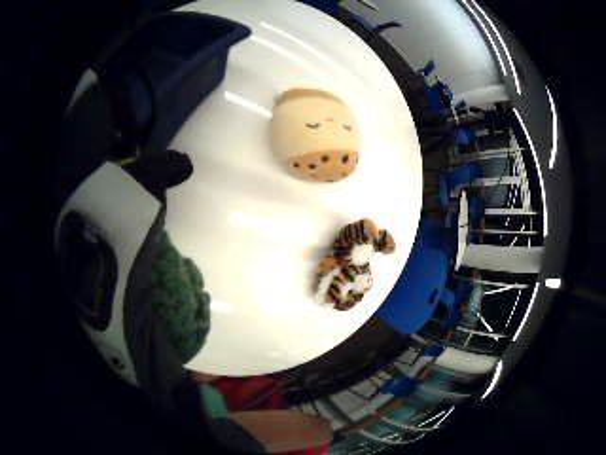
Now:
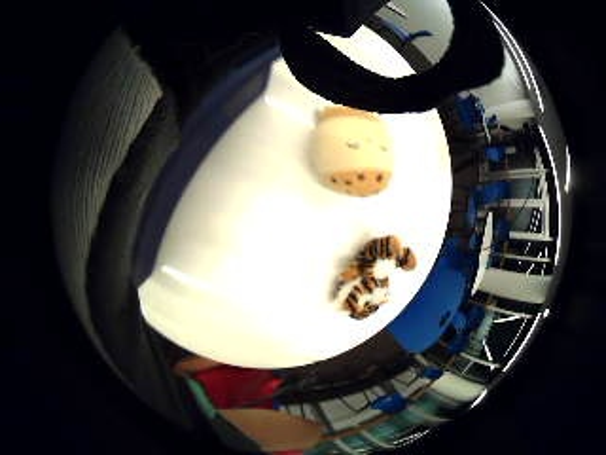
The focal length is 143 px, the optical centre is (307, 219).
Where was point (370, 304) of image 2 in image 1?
[353, 292]
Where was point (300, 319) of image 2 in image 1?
[282, 319]
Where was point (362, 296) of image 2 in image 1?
[344, 286]
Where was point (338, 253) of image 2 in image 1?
[310, 243]
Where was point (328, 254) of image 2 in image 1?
[301, 246]
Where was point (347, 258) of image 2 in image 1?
[322, 248]
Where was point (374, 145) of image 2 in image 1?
[335, 124]
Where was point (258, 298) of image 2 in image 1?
[233, 302]
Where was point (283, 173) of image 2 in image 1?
[242, 163]
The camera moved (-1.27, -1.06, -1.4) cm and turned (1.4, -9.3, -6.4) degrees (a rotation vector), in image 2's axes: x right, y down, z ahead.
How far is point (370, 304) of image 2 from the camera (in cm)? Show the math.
In image 1: (353, 292)
Lens distortion: too large to triangulate
Depth ≈ 22.1 cm
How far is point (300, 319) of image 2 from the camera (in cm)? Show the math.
In image 1: (282, 319)
Lens distortion: too large to triangulate
Depth ≈ 21.6 cm
